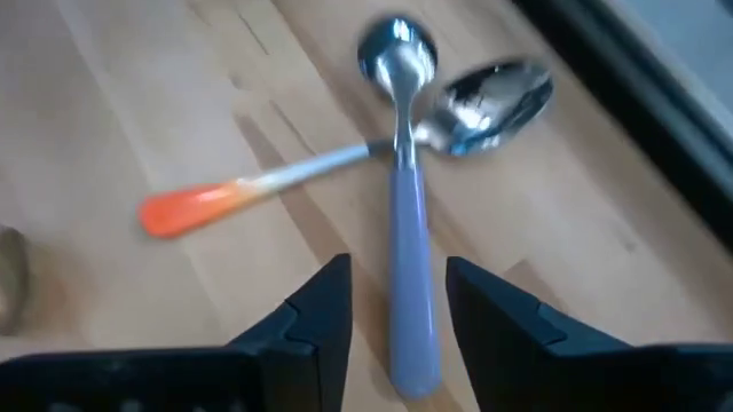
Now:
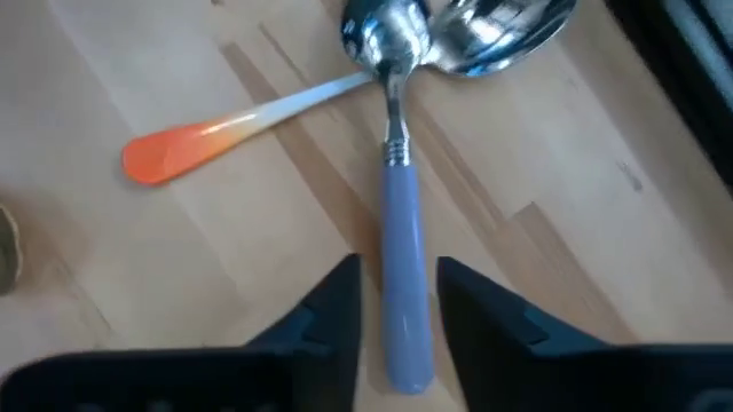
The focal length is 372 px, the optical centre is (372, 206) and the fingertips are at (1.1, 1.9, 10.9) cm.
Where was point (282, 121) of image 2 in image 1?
[289, 187]
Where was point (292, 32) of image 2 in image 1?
[300, 109]
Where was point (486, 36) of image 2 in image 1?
[469, 121]
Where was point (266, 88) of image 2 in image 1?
[275, 157]
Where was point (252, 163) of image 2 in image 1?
[259, 223]
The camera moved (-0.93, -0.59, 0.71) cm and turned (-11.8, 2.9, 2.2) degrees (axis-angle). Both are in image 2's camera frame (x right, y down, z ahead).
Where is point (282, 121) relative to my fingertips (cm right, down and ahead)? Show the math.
In image 1: (289, 187)
Lens distortion: small
Corrected for the turn = (289, 187) rotated by (11.8, -2.9, -2.2) degrees = (264, 111)
Disparity in x = 264 - 282 = -18 px
Pixels from centre = 264 - 372 = -108 px
Depth = (focal length × move right - pixels from centre × move ahead) / disparity = (372 × (-0.93) - (-108) × 0.71) / (-18) = (-345.96 - (-76.68)) / (-18) = -269.28 / (-18) = 15.0 cm
Right of the camera = (x - centre x) × depth / focal length = (282 - 372) × 15.0 / 372 = -3.6 cm
Down from the camera = (y - centre y) × depth / focal length = (121 - 206) × 15.0 / 372 = -3.4 cm
Offset = (right, down, depth) - fingertips = (-3.6, -3.4, 15.0) - (1.1, 1.9, 10.9) = (-4.7, -5.3, 4.1) cm
Would closing now pinch that exact spot? no
